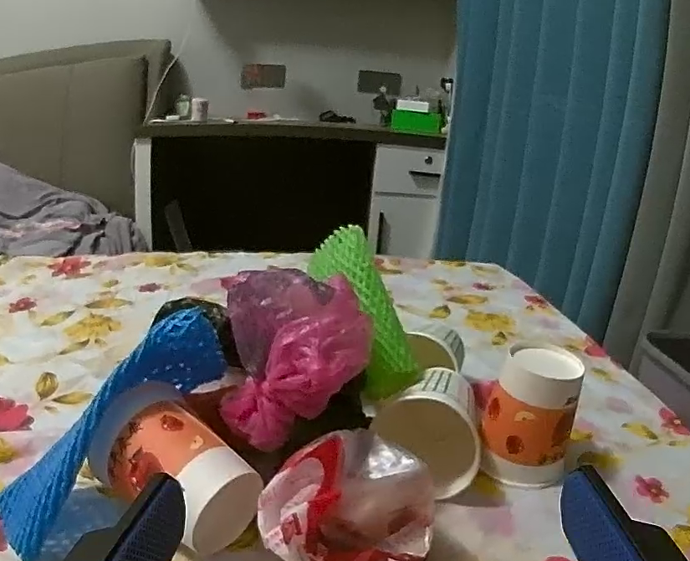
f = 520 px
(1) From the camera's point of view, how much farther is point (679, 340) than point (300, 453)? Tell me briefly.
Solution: About 0.254 m.
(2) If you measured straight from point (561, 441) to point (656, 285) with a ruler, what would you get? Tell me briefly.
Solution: About 0.426 m.
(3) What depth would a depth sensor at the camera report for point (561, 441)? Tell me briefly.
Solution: Roughly 0.294 m.
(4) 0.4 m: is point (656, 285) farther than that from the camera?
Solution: yes
